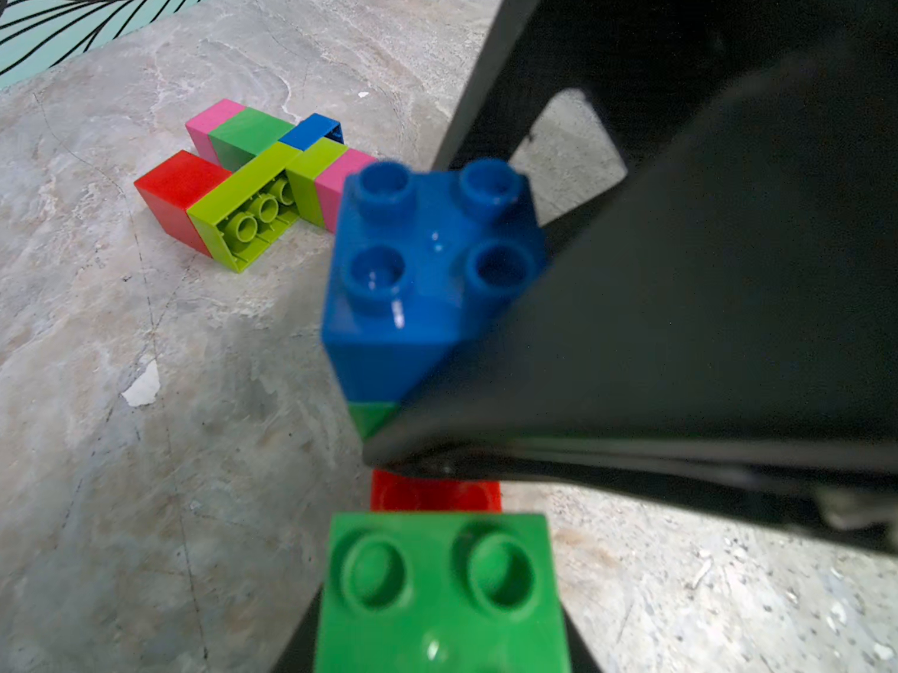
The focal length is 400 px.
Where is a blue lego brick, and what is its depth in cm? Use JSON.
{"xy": [316, 128], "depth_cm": 23.0}
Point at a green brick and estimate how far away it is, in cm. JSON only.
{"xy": [481, 615], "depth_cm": 5.2}
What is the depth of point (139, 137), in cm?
28.1
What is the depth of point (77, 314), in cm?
19.7
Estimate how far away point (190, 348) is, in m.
0.19
